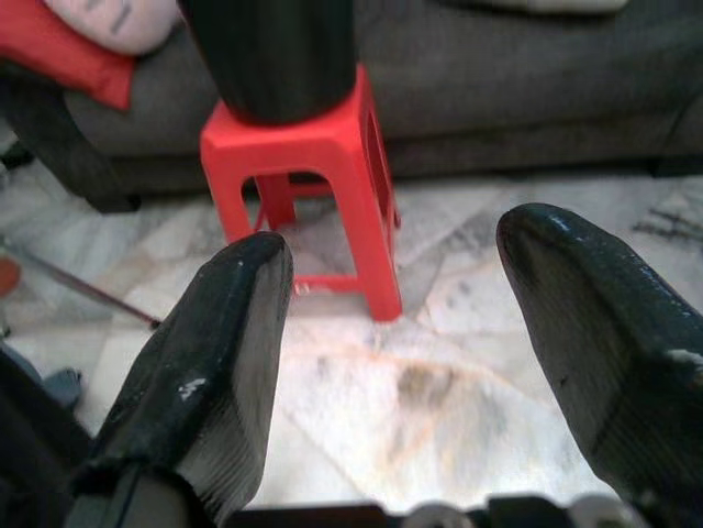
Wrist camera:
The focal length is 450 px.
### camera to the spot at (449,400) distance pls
800mm, roughly.

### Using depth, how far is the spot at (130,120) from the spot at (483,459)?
Somewhere around 1014mm.

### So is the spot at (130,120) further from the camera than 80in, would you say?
no

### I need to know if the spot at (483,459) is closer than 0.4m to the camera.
no

